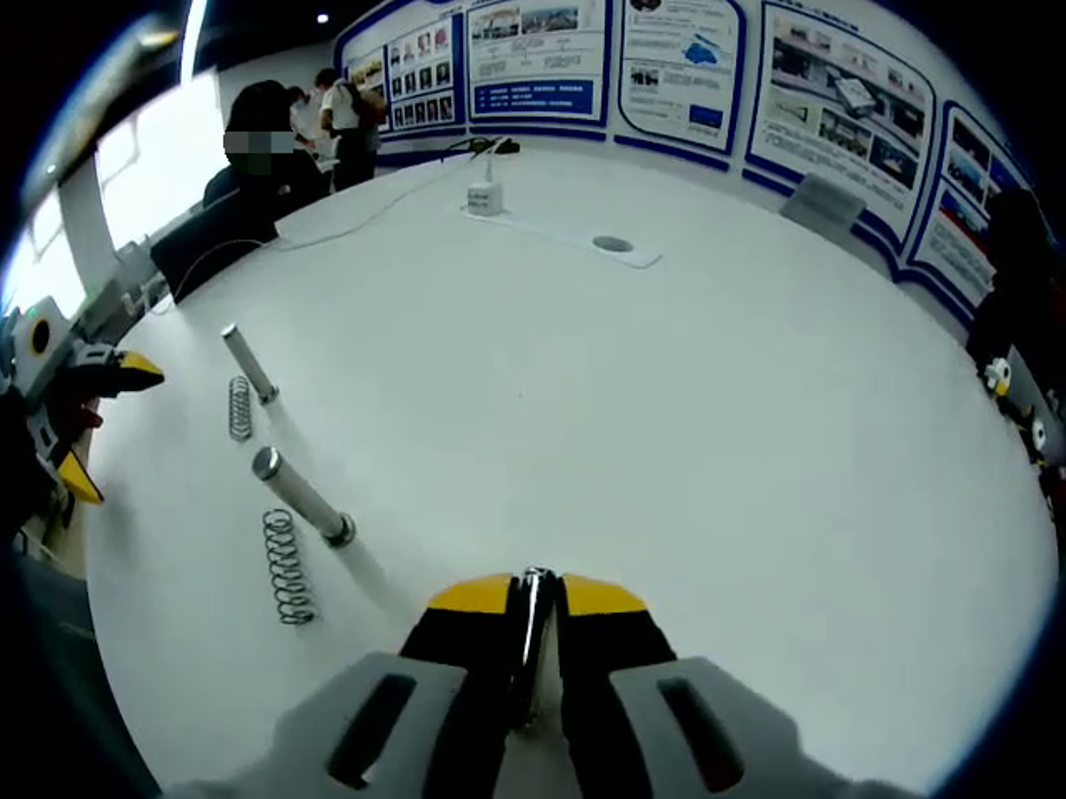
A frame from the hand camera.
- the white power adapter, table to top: 4.0 cm
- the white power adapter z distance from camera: 34.7 cm
